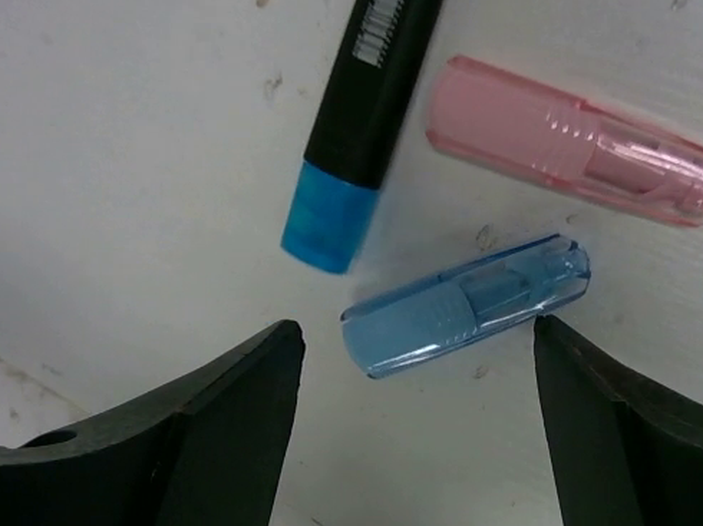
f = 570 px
Along the camera's left-right direction, which way would the blue cap at (x=330, y=209) have to move to get closer to the bright pink cap at (x=507, y=122): right or left? right
Which direction, right or left from the camera's perspective, does the bright pink cap at (x=507, y=122) travel if someone pushes it directly away from the blue cap at (x=330, y=209)? right
